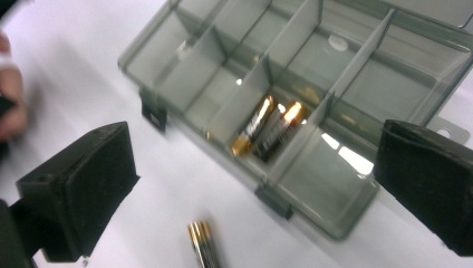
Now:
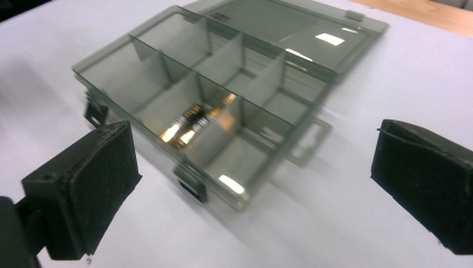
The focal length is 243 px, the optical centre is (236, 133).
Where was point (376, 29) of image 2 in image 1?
out of view
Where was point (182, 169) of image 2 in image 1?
[265, 193]
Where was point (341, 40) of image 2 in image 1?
out of view
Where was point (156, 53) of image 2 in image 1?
[209, 30]
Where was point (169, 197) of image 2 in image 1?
[248, 206]
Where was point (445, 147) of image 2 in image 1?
on the gripper
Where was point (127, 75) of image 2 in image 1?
[180, 67]
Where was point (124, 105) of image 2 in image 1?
[181, 98]
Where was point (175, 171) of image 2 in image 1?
[259, 193]
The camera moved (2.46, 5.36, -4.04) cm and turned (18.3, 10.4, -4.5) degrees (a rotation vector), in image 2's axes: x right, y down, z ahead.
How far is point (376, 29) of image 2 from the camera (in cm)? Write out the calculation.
In image 1: out of view, so can't triangulate
Depth: about 26.9 cm
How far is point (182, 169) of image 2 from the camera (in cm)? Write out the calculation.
In image 1: (265, 193)
Lens distortion: small
Corrected for the turn = (265, 193) rotated by (-18.3, -10.4, 4.5) degrees = (213, 286)
Shift in y = 286 - 169 = 117 px
Pixels from centre = 286 - 133 = 153 px
Depth = (focal length * move down - pixels from centre * move ahead) / shift = (243 * 5.36 - 153 * (-4.04)) / 117 = (1302.48 - (-618.12)) / 117 = 1920.6 / 117 = 16.4 cm
